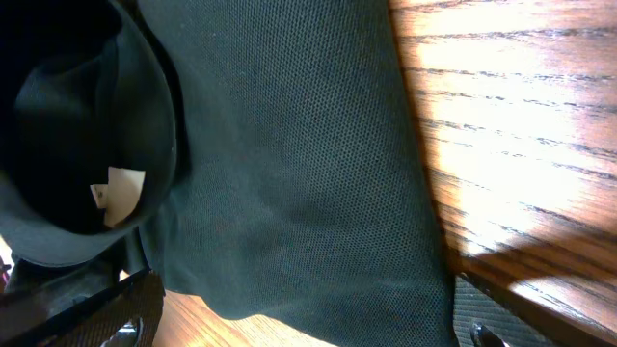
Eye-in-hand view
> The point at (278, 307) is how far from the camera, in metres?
About 0.135 m from the camera.
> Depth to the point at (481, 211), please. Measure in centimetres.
The depth is 8.7 cm.
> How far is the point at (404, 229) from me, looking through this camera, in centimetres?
Estimated at 9.4 cm.
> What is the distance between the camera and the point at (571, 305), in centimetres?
Somewhere near 7.8 cm.
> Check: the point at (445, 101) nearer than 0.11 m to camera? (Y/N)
Y
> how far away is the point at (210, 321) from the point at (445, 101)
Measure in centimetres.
~22.9 cm
